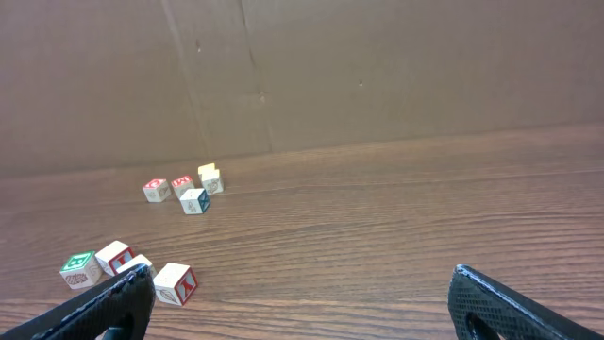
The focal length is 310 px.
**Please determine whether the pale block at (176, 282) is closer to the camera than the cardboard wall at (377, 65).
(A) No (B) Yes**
B

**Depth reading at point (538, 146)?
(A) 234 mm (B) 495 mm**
B

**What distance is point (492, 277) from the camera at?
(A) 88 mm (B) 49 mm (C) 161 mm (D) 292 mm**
D

